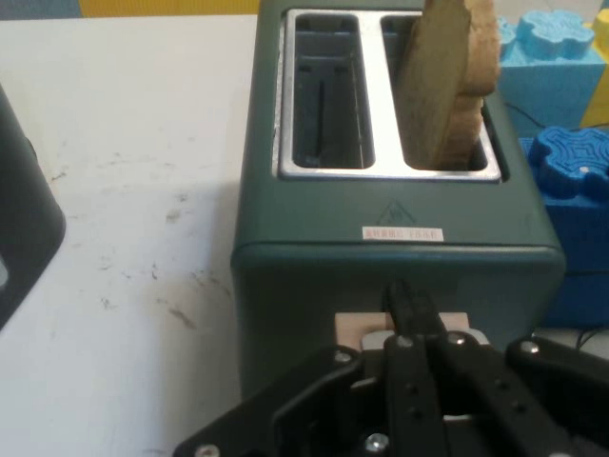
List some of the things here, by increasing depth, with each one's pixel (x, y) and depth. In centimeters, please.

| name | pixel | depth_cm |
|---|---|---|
| green toaster | [333, 209] | 22.8 |
| bread slice | [452, 55] | 26.3 |
| black plastic object | [32, 225] | 38.4 |
| blue toy block | [570, 169] | 83.2 |
| blue toy block | [551, 70] | 110.4 |

